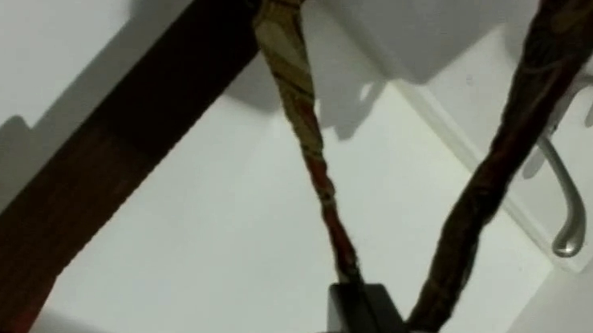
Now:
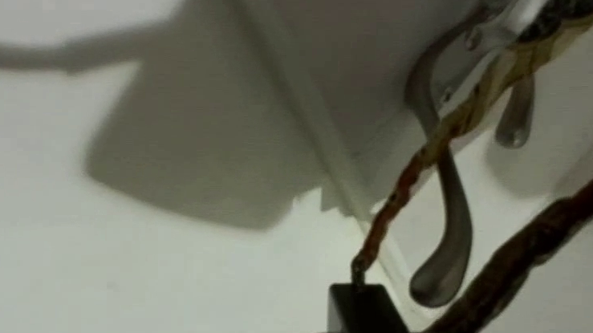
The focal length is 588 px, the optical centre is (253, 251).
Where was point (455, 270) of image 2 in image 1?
[577, 233]
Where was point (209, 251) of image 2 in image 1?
[417, 251]
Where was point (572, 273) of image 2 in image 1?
out of view
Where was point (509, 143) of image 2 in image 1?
out of view
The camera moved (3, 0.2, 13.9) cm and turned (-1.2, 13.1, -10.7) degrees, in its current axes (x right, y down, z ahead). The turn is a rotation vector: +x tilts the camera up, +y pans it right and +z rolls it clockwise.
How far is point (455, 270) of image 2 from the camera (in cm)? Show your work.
In image 1: (577, 233)
Lens distortion: small
With the camera's turn undone = (577, 233) rotated by (1.2, -13.1, 10.7) degrees = (419, 266)
Shift in x = 419 - 455 = -36 px
Pixels from centre = 419 - 253 = 166 px
Depth = (focal length * move right - pixels from centre * move ahead) / shift = (588 * 3 - 166 * 13.9) / (-36) = (1764 - 2307.4) / (-36) = -543.4 / (-36) = 15.1 cm
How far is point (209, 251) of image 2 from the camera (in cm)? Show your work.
In image 1: (417, 251)
Lens distortion: small
With the camera's turn undone = (417, 251) rotated by (1.2, -13.1, 10.7) degrees = (278, 256)
Shift in x = 278 - 209 = 69 px
Pixels from centre = 278 - 253 = 25 px
Depth = (focal length * move right - pixels from centre * move ahead) / shift = (588 * 3 - 25 * 13.9) / 69 = (1764 - 347.5) / 69 = 1416.5 / 69 = 20.5 cm
